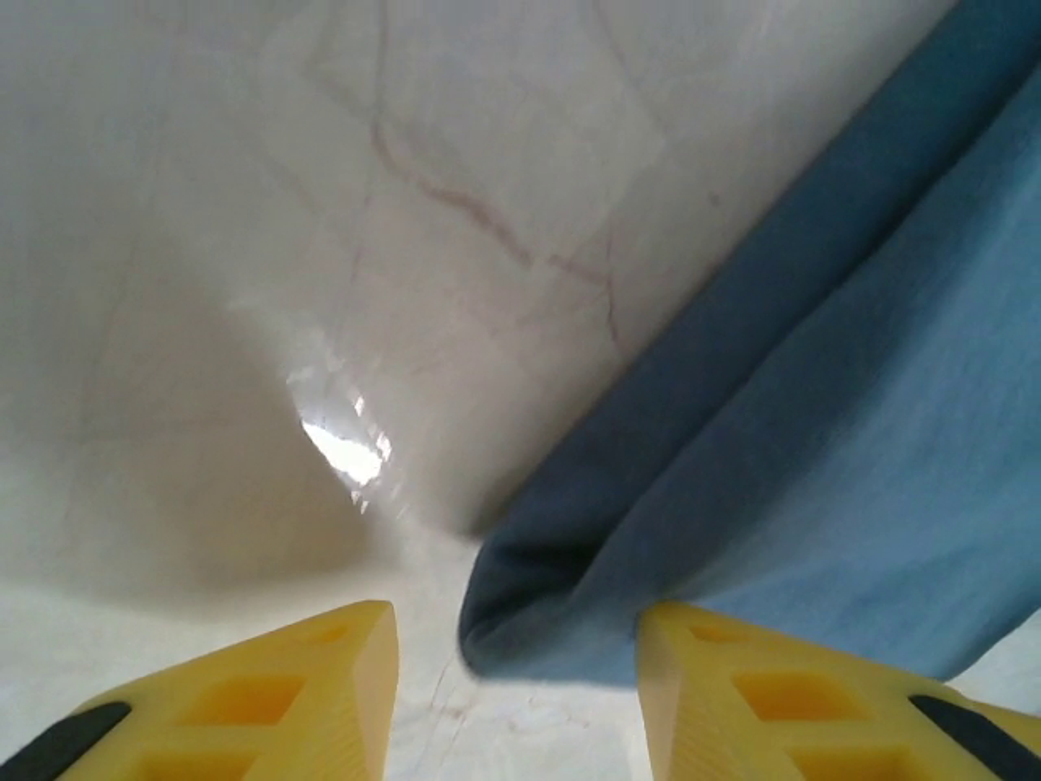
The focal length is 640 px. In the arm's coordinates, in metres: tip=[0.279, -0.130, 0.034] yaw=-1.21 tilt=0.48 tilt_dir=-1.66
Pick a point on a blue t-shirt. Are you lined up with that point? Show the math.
Blue t-shirt: pixel (844, 409)
Where the gripper would land: (493, 590)
Gap right in the picture ≈ 0.052 m
Gap up in the picture ≈ 0.026 m
Picture right, in the arm's axes = (cos(yaw), sin(yaw)) = (cos(-1.21), sin(-1.21)) = (0.353, -0.936)
Picture up, in the arm's axes = (-sin(yaw), cos(yaw)) = (0.936, 0.353)
Move = gap right × picture right + gap up × picture up = 0.052 × (0.353, -0.936) + 0.026 × (0.936, 0.353) = (0.043, -0.039) m
New position = tip + move = (0.279, -0.130) + (0.043, -0.039) = (0.322, -0.169) m
Length of the move = √(0.043² + (-0.039)²) = 0.058 m
Lined up (within 0.02 m)? 0.058 ≥ 0.02, so no
